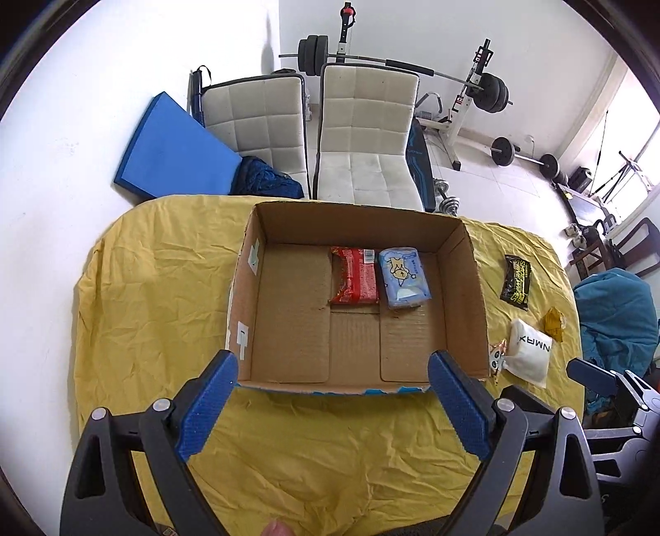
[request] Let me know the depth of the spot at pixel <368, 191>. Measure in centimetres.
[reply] Approx. 93.6 centimetres
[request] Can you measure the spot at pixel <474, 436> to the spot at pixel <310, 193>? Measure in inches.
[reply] Approx. 37.7 inches
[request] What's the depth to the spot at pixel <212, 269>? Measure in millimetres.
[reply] Approx. 424 millimetres
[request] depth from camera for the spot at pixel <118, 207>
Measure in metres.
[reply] Approx. 0.437 metres
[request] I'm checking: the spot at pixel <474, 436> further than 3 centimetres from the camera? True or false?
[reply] True
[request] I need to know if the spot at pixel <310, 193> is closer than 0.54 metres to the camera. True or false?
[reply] False
